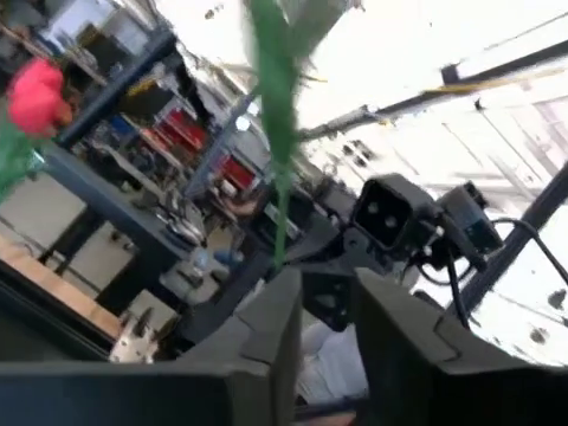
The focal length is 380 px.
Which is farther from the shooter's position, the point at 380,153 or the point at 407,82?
the point at 380,153

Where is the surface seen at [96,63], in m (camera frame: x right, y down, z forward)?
(-2.375, -1.898, 4.901)

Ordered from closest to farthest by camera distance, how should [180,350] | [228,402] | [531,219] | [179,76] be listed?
[228,402]
[180,350]
[531,219]
[179,76]

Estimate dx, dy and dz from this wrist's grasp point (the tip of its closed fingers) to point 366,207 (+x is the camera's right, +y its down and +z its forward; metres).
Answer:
(0.051, -0.024, 0.189)

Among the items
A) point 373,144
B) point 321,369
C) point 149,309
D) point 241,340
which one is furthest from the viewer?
point 373,144

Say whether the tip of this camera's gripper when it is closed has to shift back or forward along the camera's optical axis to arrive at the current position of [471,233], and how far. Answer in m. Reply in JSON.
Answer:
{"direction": "forward", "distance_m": 0.214}

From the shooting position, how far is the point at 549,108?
9.909 feet

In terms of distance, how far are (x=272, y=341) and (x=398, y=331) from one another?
25 millimetres

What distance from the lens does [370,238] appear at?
0.30 m

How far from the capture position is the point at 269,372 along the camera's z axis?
58 mm

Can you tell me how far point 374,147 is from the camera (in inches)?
180.26

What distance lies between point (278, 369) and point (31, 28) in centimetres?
542.5

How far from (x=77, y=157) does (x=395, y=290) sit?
1.04 metres

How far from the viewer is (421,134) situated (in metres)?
4.16

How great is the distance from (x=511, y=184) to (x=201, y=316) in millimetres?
3839

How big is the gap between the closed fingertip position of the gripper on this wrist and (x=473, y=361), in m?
0.06

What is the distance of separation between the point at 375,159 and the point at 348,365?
3.25 meters

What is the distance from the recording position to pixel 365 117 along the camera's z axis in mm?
3550

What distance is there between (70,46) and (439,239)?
553.2cm

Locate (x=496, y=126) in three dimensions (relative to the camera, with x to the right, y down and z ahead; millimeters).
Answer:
(1937, -793, 3430)

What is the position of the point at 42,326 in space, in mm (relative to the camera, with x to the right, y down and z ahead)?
(-365, 171, 581)

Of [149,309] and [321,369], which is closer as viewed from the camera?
[149,309]

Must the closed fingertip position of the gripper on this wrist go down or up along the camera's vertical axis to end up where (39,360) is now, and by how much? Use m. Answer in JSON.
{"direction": "down", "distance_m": 0.182}

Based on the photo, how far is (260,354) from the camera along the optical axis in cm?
6.0

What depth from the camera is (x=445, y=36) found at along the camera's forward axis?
7.835 feet

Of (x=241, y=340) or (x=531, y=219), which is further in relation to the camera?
(x=531, y=219)

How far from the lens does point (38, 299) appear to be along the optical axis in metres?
0.62
